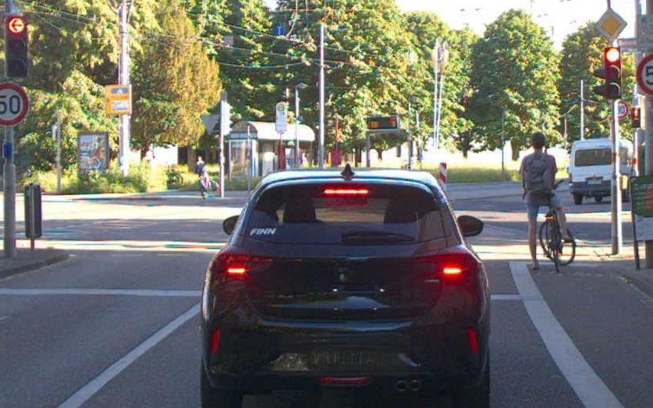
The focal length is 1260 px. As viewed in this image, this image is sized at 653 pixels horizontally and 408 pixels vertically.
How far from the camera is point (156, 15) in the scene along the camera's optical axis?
63.7 m

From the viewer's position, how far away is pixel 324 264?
7079mm

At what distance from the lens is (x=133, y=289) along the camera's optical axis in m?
14.5

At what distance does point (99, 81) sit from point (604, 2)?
4716 centimetres

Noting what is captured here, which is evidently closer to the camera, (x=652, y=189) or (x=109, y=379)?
(x=109, y=379)

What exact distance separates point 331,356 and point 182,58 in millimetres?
57036

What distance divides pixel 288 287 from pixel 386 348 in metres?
0.64

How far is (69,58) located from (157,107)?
5122 mm

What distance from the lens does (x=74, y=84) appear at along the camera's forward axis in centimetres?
6000

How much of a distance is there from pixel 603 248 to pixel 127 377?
14412mm

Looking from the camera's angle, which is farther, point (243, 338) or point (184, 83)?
point (184, 83)

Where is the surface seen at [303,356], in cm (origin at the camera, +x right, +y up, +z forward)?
(-12, -77, 675)

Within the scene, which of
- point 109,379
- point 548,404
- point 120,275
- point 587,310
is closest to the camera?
point 548,404

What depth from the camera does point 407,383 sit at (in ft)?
22.8

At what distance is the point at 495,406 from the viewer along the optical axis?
755 cm

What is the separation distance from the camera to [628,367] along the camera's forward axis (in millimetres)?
9305

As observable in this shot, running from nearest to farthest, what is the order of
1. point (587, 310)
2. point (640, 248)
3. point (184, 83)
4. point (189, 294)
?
point (587, 310)
point (189, 294)
point (640, 248)
point (184, 83)

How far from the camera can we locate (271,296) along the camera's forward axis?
6959mm

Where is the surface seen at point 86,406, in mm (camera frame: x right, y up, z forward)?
(-1481, -1193, 7928)

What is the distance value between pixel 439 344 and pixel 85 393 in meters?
2.56

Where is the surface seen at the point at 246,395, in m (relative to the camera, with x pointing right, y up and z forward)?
(-0.47, -1.09, 7.57)

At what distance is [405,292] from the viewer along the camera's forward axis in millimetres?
7003

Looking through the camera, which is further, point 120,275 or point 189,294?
point 120,275
